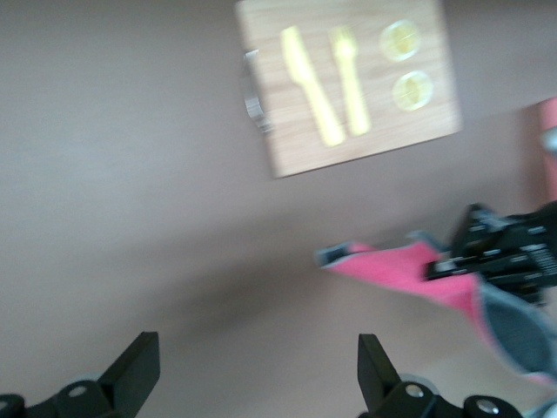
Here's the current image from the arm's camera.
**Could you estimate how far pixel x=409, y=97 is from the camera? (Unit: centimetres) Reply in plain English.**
Pixel x=409, y=97 is at a depth of 53.6 centimetres.

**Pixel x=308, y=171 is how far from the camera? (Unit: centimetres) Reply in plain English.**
Measured from the camera, pixel x=308, y=171 is 49.4 centimetres away.

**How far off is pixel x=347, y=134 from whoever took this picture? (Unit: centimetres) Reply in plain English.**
The range from the camera to pixel x=347, y=134 is 50.2 centimetres.

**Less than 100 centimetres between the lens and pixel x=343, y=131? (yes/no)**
Yes.

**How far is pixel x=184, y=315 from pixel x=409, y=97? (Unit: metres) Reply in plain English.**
Measured in 3D, the distance from pixel x=184, y=315 to pixel x=409, y=97 is 0.476 metres.

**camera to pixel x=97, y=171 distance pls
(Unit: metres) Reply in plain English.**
From the lens, pixel x=97, y=171 is about 0.417 metres away.

